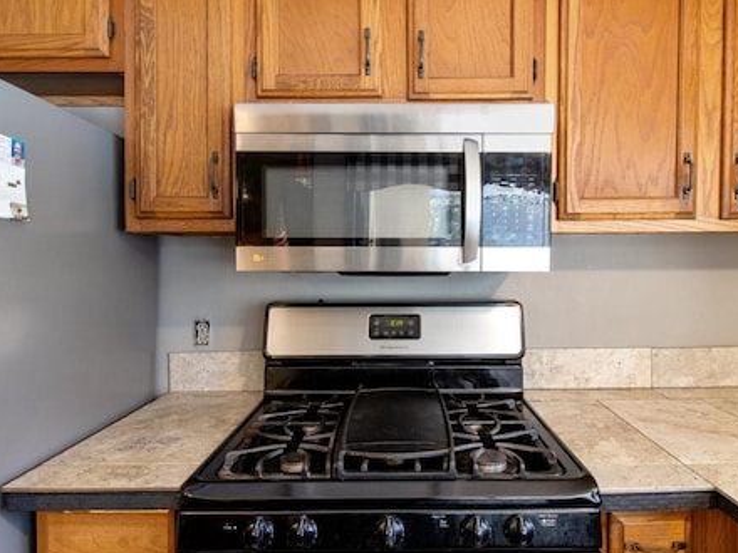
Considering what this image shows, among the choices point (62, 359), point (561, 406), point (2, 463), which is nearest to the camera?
point (2, 463)

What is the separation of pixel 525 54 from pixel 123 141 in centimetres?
116

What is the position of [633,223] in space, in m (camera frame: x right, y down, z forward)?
(0.74, -0.15, 1.43)

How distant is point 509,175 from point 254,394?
3.52 feet

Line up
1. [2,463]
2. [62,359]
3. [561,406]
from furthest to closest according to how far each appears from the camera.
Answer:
1. [561,406]
2. [62,359]
3. [2,463]

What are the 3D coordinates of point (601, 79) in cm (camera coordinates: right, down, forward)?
(64, -54, 141)

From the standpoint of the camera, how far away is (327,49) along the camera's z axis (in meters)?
1.45

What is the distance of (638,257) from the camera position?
68.2 inches

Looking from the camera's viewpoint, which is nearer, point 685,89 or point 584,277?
point 685,89

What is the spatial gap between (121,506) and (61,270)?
1.84 ft

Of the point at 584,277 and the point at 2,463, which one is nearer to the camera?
the point at 2,463

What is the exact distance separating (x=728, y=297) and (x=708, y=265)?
13cm

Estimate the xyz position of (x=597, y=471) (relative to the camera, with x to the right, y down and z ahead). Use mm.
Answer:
(481, 409, 1083)

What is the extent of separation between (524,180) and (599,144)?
259 millimetres

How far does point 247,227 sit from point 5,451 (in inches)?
27.2

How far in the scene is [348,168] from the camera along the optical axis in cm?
137

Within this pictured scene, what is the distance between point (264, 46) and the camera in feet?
4.78

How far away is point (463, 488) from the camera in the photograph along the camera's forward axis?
105 centimetres

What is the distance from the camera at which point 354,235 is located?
1.38m

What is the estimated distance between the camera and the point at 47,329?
1226 millimetres

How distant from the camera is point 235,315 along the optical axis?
180 cm

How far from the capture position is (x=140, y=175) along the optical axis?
4.87 ft
